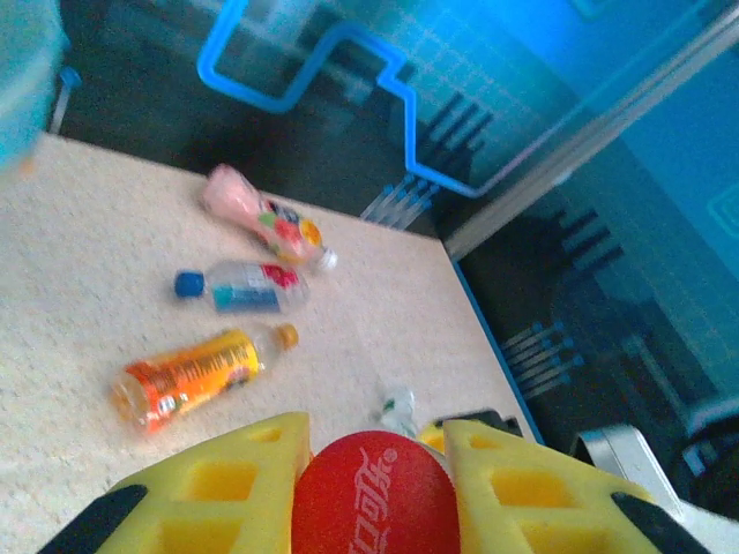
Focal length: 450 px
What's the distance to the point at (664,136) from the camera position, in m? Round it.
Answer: 0.77
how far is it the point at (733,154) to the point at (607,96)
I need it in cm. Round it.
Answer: 22
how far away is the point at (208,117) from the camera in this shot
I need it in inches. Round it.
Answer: 23
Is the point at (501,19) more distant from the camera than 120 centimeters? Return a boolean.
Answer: False
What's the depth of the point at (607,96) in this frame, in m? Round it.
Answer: 0.80
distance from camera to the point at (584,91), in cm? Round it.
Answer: 77
